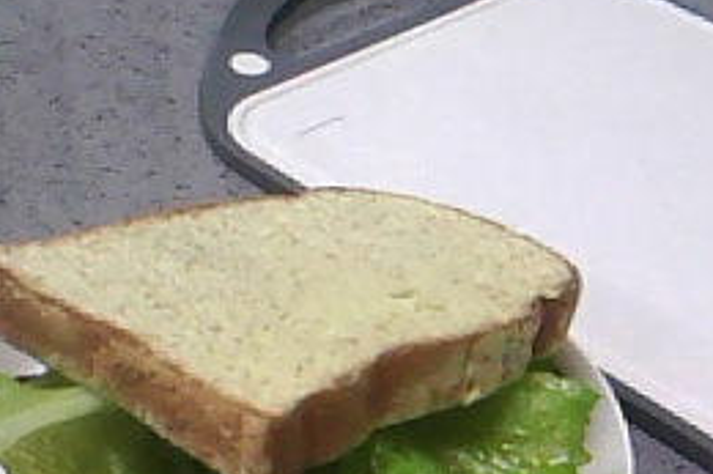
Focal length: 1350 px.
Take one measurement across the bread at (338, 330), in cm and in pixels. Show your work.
Physical size ≈ 13.2 cm
Edges: (73, 375), (576, 291)
Apparent size = √((576 − 73)² + (375 − 291)²) = 510 px
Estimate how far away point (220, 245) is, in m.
0.36
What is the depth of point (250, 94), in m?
0.52
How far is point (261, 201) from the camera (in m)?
0.40
